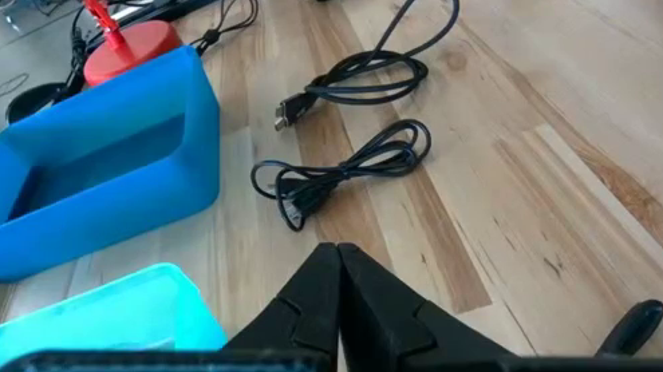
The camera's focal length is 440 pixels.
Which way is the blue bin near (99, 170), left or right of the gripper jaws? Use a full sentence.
To bring the tool in line with the blue bin near (99, 170), nudge it left.

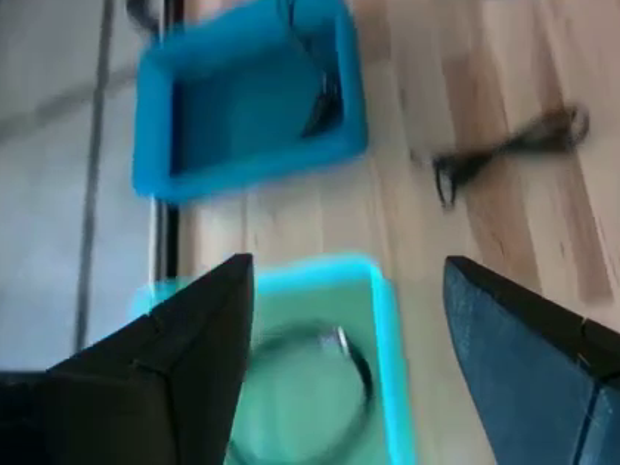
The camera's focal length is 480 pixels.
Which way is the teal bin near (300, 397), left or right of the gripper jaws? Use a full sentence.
To bring the tool in line with the teal bin near (300, 397), nudge it left.

